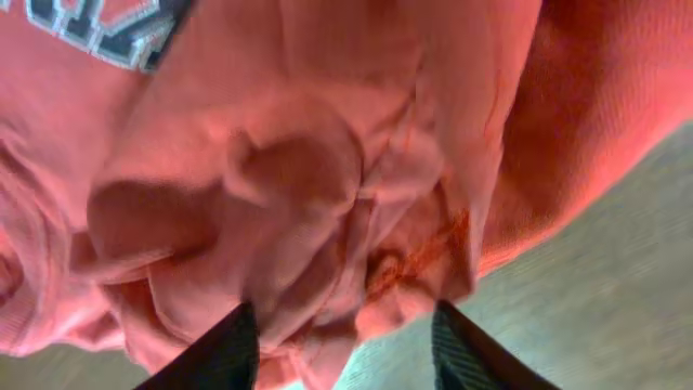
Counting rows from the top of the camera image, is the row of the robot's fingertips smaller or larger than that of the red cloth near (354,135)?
larger
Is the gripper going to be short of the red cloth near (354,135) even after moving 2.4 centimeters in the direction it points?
no
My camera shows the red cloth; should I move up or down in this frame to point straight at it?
up
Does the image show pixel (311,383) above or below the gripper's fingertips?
below
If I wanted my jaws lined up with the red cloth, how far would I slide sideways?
right: 0.3 centimeters
